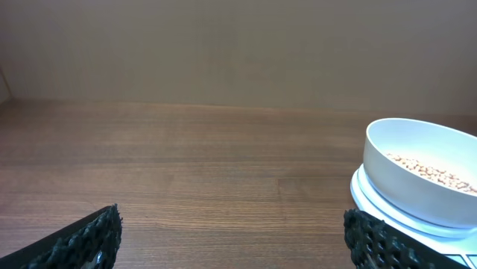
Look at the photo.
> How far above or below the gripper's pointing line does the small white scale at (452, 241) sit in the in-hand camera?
Down by 151 millimeters.
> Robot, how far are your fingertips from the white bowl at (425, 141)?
376 millimeters.
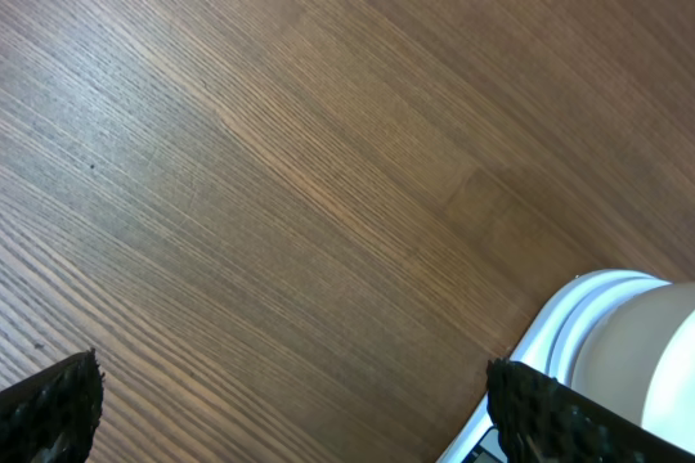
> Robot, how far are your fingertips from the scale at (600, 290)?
278 millimeters.
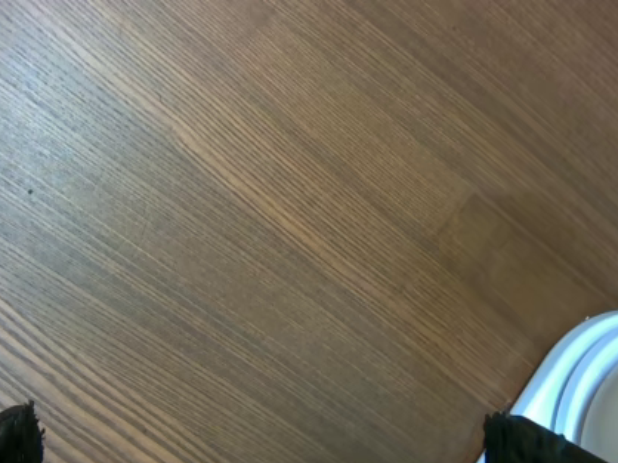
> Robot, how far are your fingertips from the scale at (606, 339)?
273 millimeters.
